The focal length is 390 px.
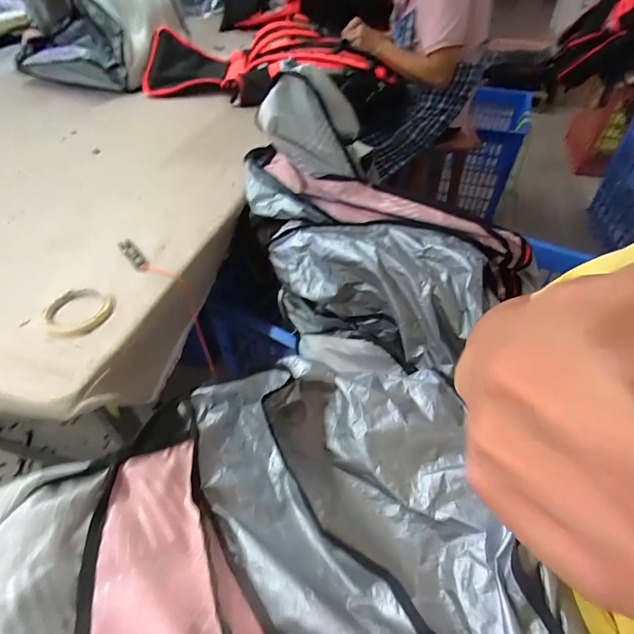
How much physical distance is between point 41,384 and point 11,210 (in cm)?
51.9

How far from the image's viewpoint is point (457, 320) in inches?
23.07

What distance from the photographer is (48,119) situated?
3.451 feet

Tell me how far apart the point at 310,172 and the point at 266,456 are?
499 mm

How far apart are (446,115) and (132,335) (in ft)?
4.06

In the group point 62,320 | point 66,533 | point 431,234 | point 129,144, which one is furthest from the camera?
point 129,144

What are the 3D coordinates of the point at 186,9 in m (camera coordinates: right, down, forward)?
(-0.632, -1.490, 1.904)

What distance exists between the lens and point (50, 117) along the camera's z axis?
3.458ft

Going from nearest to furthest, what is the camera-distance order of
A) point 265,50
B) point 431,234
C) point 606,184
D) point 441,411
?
point 441,411 < point 431,234 < point 265,50 < point 606,184

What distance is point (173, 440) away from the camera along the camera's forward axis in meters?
0.39

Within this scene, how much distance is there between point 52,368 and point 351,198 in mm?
533

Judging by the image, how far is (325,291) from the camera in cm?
65.0

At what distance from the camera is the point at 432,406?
1.459ft

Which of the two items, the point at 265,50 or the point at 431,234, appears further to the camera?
the point at 265,50

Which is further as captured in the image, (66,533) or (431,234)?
(431,234)

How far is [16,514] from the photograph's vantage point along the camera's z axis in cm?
31.3

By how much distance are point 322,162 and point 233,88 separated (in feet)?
2.03

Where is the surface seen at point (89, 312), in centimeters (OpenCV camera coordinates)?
(-33.0, -0.5, 55.5)

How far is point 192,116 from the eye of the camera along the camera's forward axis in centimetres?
106.7

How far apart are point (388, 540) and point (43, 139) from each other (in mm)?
1193

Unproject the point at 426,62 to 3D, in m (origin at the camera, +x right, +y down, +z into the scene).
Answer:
(0.336, -0.782, 1.220)

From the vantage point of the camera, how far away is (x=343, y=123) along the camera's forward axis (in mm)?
720
